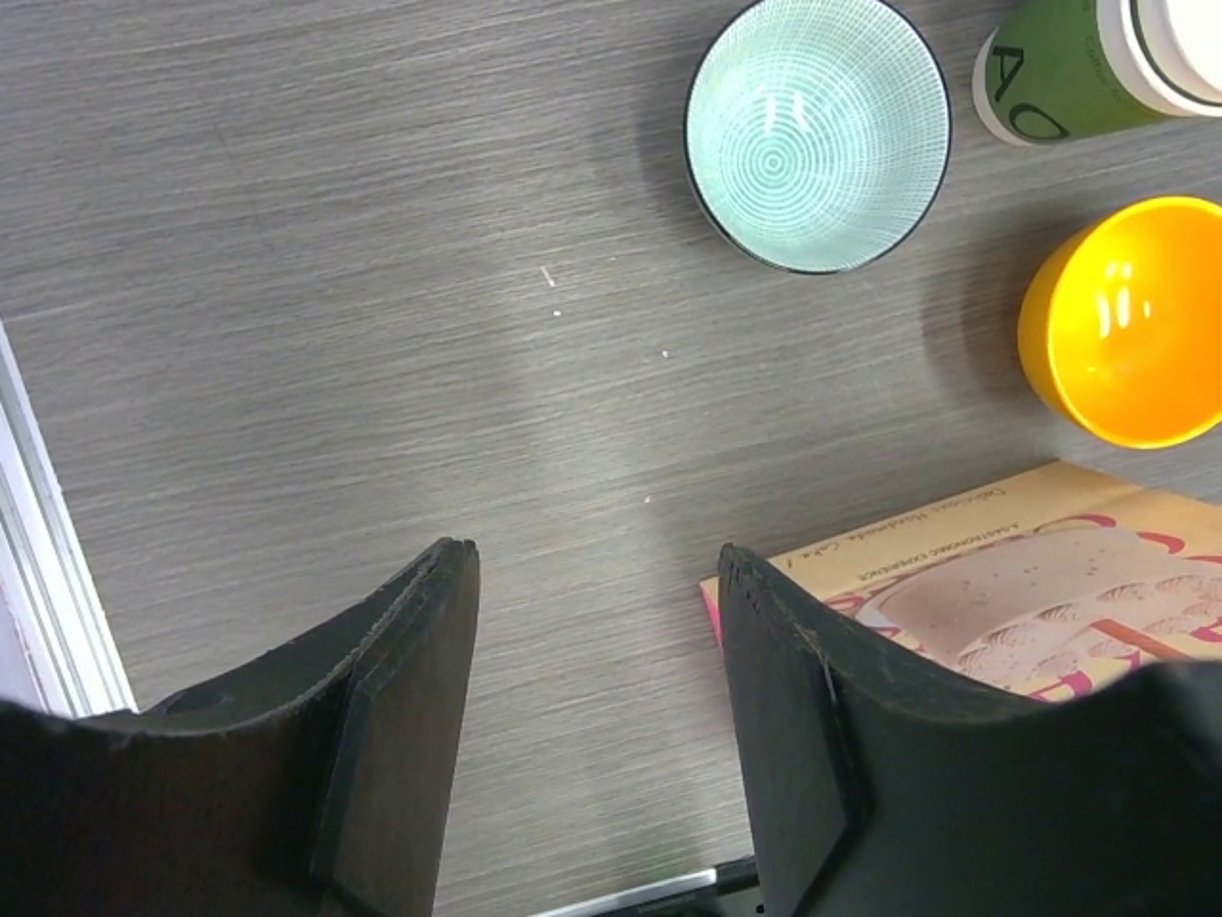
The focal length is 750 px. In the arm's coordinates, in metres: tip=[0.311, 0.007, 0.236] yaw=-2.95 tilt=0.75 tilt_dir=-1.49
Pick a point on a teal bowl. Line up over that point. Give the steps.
Teal bowl: at (816, 123)
Where the gripper would land: (556, 439)
Offset right in the image ≈ 0.119 m
Offset up in the image ≈ 0.147 m
Image right, in the arm's axes = (cos(yaw), sin(yaw)) = (cos(-2.95), sin(-2.95)) = (-0.982, -0.190)
Image up, in the arm's axes = (-sin(yaw), cos(yaw)) = (0.190, -0.982)
Move = offset right × image right + offset up × image up = 0.119 × (-0.982, -0.190) + 0.147 × (0.190, -0.982) = (-0.089, -0.167) m
Goal = tip + move = (0.311, 0.007) + (-0.089, -0.167) = (0.222, -0.160) m
Length of the move = √((-0.089)² + (-0.167)²) = 0.189 m
Lined up already (within 0.02 m)? 0.189 ≥ 0.02, so no
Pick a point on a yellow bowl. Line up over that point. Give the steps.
Yellow bowl: at (1121, 310)
Where the gripper would land: (556, 439)
Offset right in the image ≈ 0.280 m
Offset up in the image ≈ 0.064 m
Image right, in the arm's axes = (cos(yaw), sin(yaw)) = (cos(-2.95), sin(-2.95)) = (-0.982, -0.190)
Image up, in the arm's axes = (-sin(yaw), cos(yaw)) = (0.190, -0.982)
Move = offset right × image right + offset up × image up = 0.280 × (-0.982, -0.190) + 0.064 × (0.190, -0.982) = (-0.263, -0.116) m
Goal = tip + move = (0.311, 0.007) + (-0.263, -0.116) = (0.048, -0.109) m
Length of the move = √((-0.263)² + (-0.116)²) = 0.287 m
Lined up already (within 0.02 m)? 0.287 ≥ 0.02, so no
